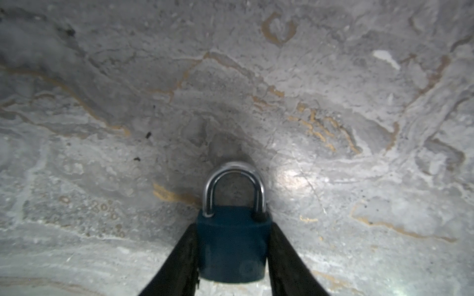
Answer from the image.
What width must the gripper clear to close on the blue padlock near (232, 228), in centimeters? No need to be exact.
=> 4 cm
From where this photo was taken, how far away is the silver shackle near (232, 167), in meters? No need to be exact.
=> 0.08 m
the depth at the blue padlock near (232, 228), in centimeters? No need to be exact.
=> 8 cm
